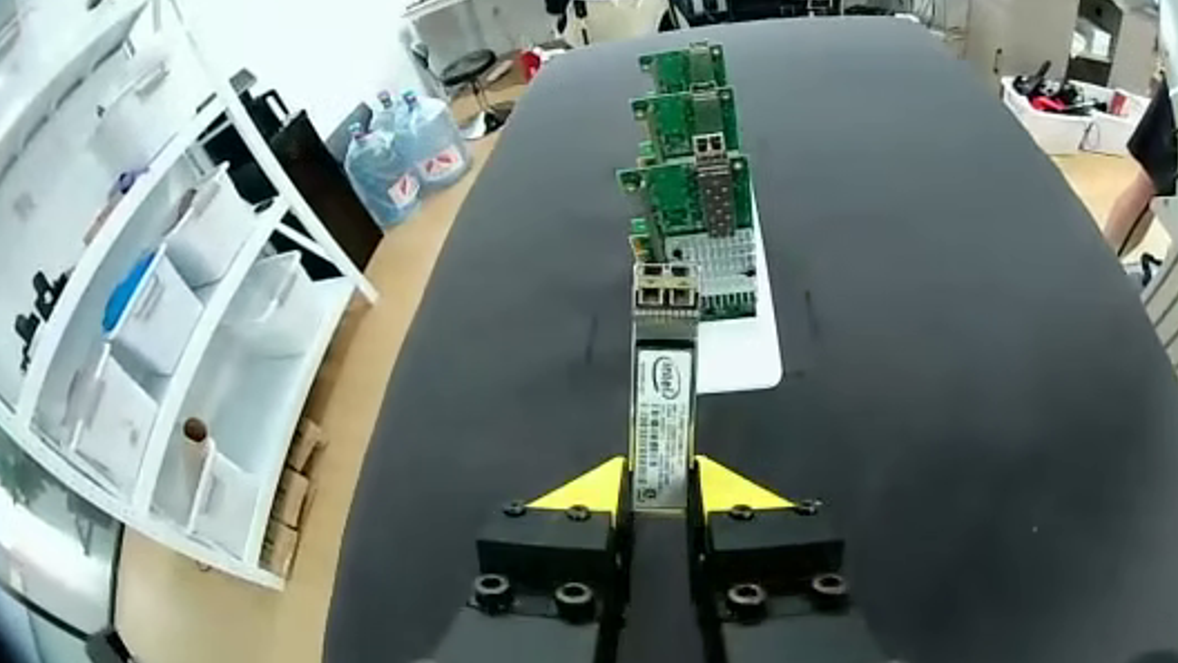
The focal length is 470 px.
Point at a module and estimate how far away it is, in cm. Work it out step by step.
Position in the image: (688, 184)
Endpoints: (630, 195), (751, 174)
Apparent span = sqrt((751 - 630)^2 + (195 - 174)^2) = 123 px
Real span ≈ 6.0 cm
Distance = focal length * real span / apparent span = 470 * 6.0 / 123 = 22.9 cm
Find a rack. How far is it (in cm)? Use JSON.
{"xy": [275, 391], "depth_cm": 115.3}
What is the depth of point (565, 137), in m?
0.563
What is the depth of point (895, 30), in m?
0.634
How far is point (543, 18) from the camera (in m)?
2.746
